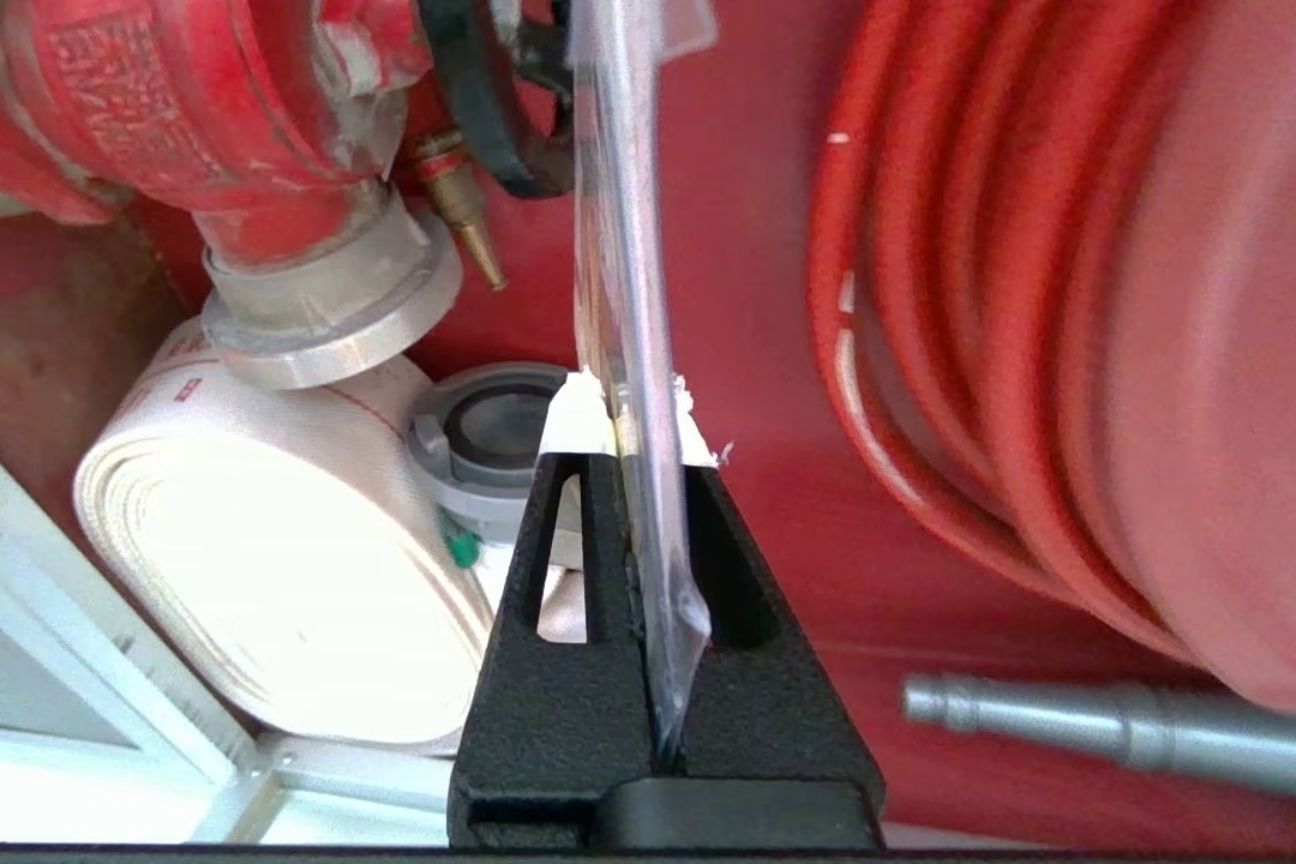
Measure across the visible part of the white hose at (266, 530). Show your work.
Real span ≈ 18.1 cm
Edge pixels: (76, 497), (450, 562)
Span in pixels = √((450 − 76)² + (562 − 497)²) = 380 px
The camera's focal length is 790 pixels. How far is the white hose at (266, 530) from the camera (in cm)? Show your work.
Depth = focal length × real span / span in pixels = 790 × 18.1 / 380 = 37.6 cm
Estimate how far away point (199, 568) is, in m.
0.40
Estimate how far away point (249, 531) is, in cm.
37.3
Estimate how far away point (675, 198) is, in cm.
34.1
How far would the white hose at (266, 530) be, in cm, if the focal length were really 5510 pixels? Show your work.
Depth = focal length × real span / span in pixels = 5510 × 18.1 / 380 = 262.5 cm
